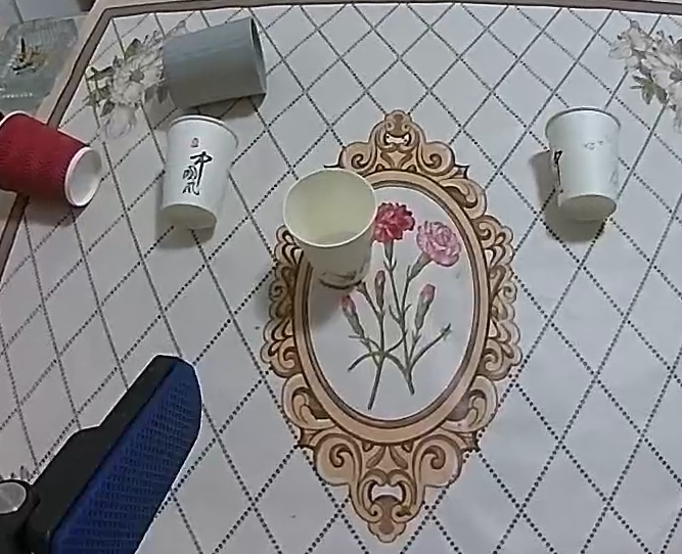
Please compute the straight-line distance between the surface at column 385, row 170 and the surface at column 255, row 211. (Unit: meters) 0.135 m
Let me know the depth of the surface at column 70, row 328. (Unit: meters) 0.567 m
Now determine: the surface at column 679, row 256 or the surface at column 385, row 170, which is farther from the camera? the surface at column 385, row 170
